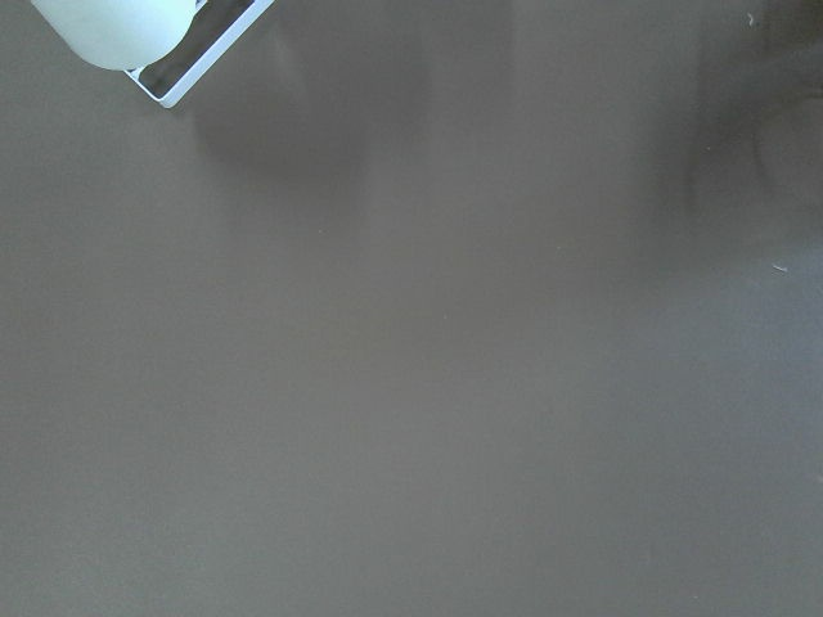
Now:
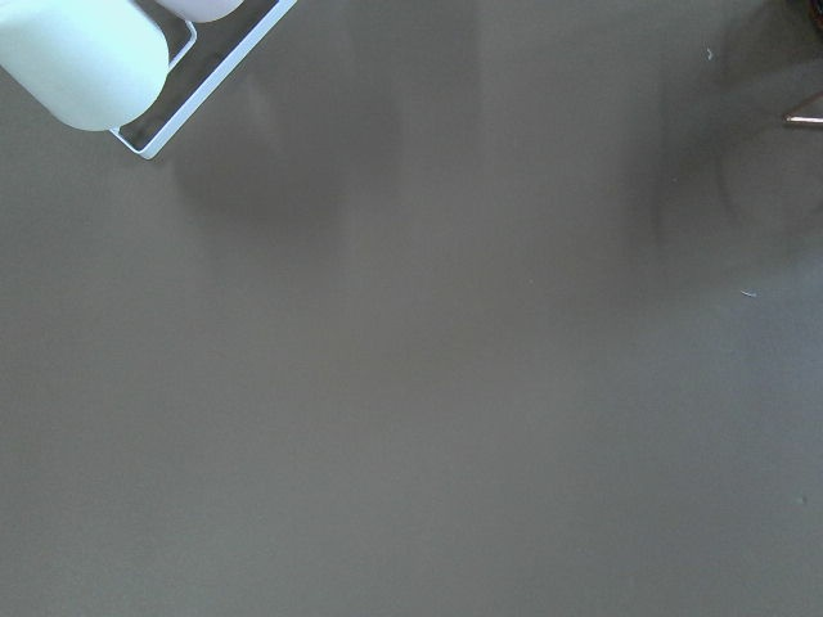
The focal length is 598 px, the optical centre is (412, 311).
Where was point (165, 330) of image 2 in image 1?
[181, 286]
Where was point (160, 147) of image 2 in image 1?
[180, 96]
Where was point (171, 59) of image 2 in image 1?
[197, 4]
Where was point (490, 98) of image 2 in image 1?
[523, 56]
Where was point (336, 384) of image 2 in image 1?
[355, 346]
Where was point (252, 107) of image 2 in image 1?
[277, 57]
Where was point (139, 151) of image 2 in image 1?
[159, 98]
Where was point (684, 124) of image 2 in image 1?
[722, 90]
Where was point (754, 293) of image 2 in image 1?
[785, 267]
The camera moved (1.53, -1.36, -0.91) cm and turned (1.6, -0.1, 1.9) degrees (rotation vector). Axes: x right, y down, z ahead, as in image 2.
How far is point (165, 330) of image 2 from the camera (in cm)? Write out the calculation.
Same point in image 1: (181, 286)
Lens distortion: small
With the camera's turn undone = (181, 286) rotated by (-1.6, 0.1, -1.9) degrees = (182, 310)
Disparity in y = 310 − 330 = -20 px
Pixels from centre = 310 − 311 = -1 px
Depth = (focal length × move down − pixels from centre × move ahead) ÷ disparity = (598 × (-1.36) − (-1) × (-0.91)) ÷ (-20) = (-813.28 − 0.91) ÷ (-20) = -814.19 ÷ (-20) = 40.7 cm
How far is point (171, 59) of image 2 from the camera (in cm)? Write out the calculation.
Same point in image 1: (197, 4)
Lens distortion: small
With the camera's turn undone = (197, 4) rotated by (-1.6, 0.1, -1.9) degrees = (191, 32)
Disparity in y = 32 − 59 = -27 px
Pixels from centre = 32 − 311 = -279 px
Depth = (focal length × move down − pixels from centre × move ahead) ÷ disparity = (598 × (-1.36) − (-279) × (-0.91)) ÷ (-27) = (-813.28 − 253.89) ÷ (-27) = -1067.17 ÷ (-27) = 39.5 cm
